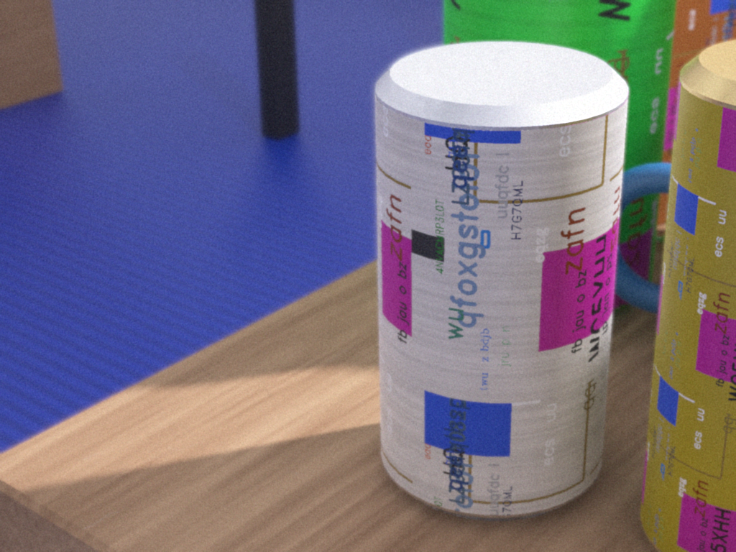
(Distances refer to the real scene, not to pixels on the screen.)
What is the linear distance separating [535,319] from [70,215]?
6.745 feet

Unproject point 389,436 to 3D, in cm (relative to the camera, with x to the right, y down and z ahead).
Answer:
(0.6, 4.6, 36.5)

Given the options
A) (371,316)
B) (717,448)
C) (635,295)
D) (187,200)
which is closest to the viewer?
(717,448)

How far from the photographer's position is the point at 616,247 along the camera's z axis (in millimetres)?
341

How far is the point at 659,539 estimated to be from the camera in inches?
13.24

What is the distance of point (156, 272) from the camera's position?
2.07 m

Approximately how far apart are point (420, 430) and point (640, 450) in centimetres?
8.0

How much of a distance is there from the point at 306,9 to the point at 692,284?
3446 mm

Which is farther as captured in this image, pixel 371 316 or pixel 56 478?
pixel 371 316

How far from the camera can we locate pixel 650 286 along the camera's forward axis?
43.6cm

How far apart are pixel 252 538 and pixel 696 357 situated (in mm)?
132

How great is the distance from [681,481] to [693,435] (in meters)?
0.01

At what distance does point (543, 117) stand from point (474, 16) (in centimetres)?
13.0

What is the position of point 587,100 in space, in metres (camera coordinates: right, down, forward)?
(0.054, -0.043, 0.311)

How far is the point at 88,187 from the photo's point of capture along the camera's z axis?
242.2 cm

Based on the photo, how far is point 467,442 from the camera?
0.34 meters

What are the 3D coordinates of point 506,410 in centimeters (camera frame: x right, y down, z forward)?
(3.7, 3.6, 33.8)

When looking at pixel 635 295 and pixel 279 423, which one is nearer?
pixel 279 423

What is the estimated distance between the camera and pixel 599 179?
31.9 cm

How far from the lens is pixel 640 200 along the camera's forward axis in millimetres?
449

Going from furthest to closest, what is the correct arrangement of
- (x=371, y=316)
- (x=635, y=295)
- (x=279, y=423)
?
(x=371, y=316) > (x=635, y=295) > (x=279, y=423)

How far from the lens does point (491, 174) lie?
1.014ft

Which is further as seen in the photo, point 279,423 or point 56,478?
point 279,423
